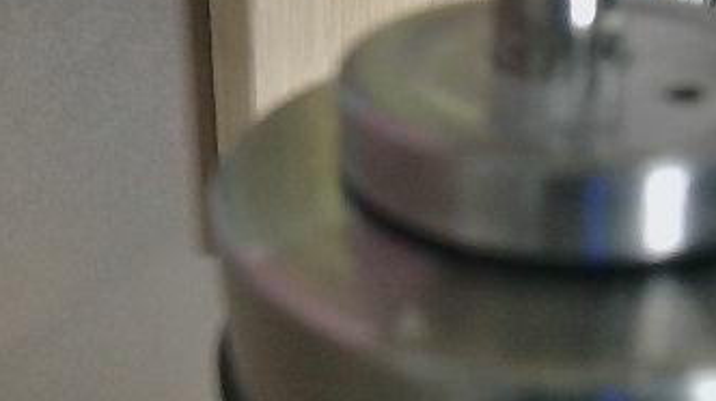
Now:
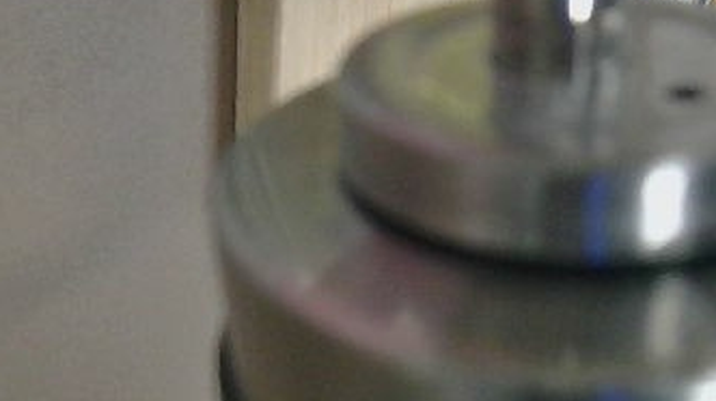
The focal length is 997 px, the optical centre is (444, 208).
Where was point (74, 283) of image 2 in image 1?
[63, 336]
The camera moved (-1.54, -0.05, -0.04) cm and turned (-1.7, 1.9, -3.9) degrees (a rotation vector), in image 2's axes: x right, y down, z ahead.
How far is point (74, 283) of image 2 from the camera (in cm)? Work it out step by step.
Same point in image 1: (63, 336)
Lens distortion: small
With the camera's turn undone = (63, 336) rotated by (1.7, -1.9, 3.9) degrees = (19, 280)
Parallax in x = 19 - 74 = -55 px
Pixels from centre = 19 - 444 = -425 px
Depth = (focal length · move right - pixels from centre · move ahead) / parallax = (997 · (-1.54) - (-425) · (-0.04)) / (-55) = (-1535.38 - 17) / (-55) = -1552.38 / (-55) = 28.2 cm
